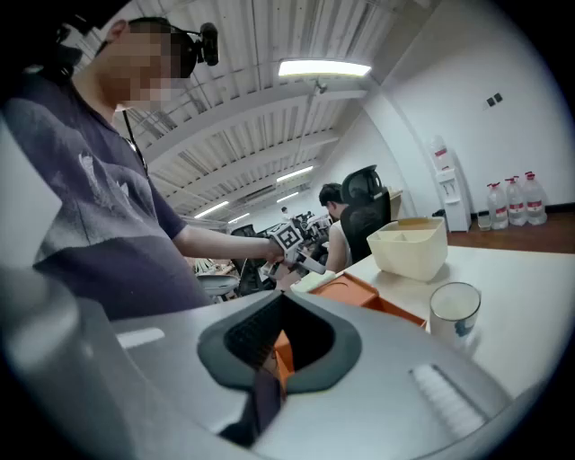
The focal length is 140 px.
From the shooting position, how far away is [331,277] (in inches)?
17.76

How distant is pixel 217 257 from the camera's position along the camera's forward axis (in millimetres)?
362

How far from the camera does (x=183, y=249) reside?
31.7 cm

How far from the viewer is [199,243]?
0.33 metres

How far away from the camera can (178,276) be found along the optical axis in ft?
0.65

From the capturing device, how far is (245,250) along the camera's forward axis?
37.6 centimetres

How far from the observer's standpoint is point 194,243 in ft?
1.08

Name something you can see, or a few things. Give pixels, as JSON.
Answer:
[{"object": "orange tray", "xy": [359, 293]}, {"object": "glass cup", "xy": [454, 310]}]

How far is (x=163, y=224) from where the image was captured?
11.29 inches
